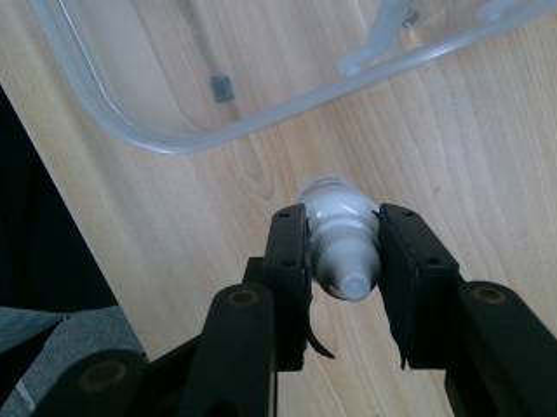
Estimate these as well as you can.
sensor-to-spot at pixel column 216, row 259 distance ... 24.9 centimeters
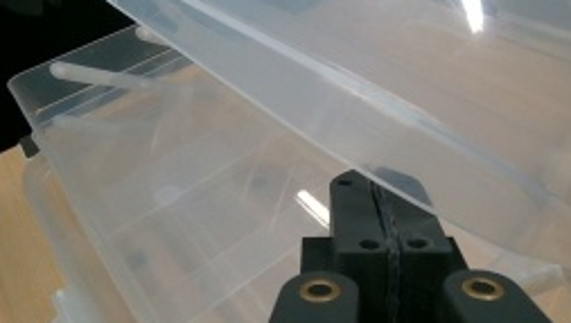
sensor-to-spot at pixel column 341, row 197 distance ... 9.8 centimeters
